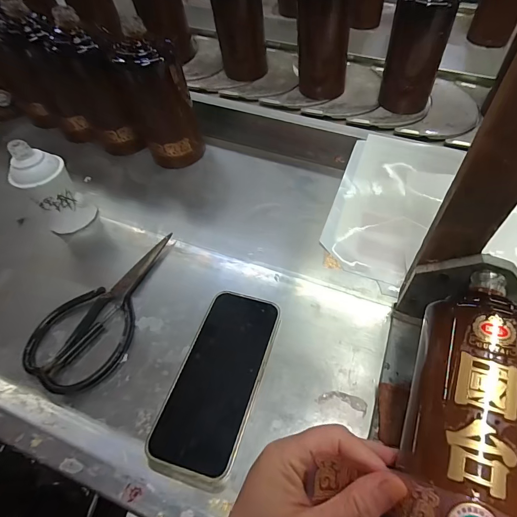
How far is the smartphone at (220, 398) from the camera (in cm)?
32.1
